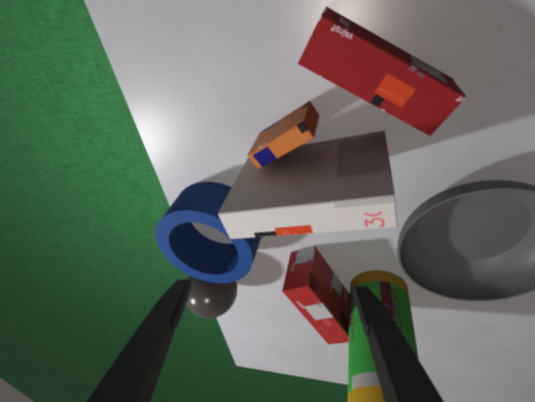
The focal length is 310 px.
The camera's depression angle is 50°.
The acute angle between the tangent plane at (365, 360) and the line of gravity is 0°.
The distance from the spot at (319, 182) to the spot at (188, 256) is 197mm.
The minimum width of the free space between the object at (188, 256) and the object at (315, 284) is 38mm.
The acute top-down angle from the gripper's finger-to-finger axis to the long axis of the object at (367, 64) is 23°.
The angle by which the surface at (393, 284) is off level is 89°.
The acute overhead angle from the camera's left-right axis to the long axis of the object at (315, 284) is 56°.
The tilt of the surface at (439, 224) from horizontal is 0°.
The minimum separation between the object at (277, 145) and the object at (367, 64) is 31mm.
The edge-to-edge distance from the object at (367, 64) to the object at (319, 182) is 23mm.
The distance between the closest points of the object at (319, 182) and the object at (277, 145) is 5mm.
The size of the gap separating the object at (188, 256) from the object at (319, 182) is 30mm.
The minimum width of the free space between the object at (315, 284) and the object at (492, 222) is 81mm.
